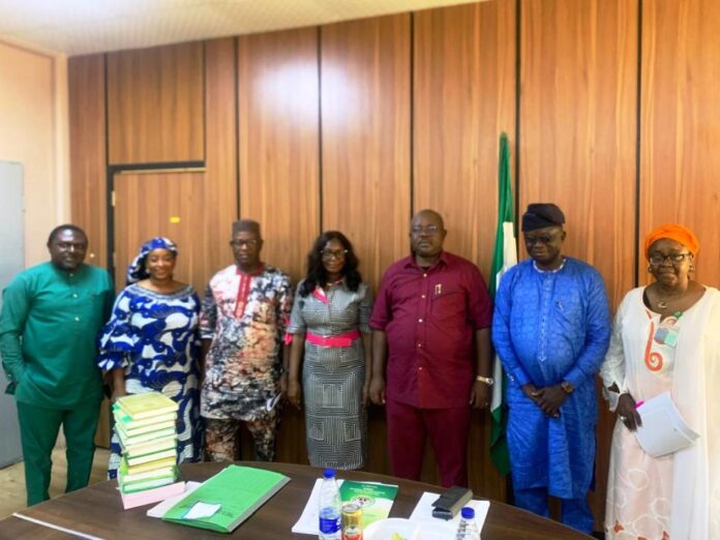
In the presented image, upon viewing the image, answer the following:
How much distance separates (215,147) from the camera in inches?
157

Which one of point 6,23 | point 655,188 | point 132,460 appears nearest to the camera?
point 132,460

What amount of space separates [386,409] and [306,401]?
0.45m

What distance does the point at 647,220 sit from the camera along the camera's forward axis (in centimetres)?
302

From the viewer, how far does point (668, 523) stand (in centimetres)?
237

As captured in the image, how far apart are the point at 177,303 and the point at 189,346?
0.25m

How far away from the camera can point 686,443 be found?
2.28m

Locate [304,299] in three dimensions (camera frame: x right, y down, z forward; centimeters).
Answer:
(-31, 16, 323)

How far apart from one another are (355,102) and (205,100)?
1.11 meters

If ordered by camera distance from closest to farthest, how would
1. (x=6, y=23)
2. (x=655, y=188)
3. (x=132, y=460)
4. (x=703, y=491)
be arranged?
(x=132, y=460)
(x=703, y=491)
(x=655, y=188)
(x=6, y=23)

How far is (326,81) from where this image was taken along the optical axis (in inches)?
145

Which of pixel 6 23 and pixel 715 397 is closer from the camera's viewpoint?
pixel 715 397

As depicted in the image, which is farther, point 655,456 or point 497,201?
point 497,201

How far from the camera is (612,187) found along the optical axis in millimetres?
3080

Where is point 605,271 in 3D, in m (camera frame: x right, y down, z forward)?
(1.32, 0.01, 3.10)

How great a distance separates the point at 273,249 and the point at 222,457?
1341 millimetres

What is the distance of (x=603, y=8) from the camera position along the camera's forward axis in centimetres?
306

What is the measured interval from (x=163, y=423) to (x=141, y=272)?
60.6 inches

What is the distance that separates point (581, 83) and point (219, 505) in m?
2.72

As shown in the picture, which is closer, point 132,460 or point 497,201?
point 132,460

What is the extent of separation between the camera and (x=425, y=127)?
345cm

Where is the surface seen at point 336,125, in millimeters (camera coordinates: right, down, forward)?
(-148, -916, 3670)

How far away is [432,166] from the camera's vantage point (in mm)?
3447
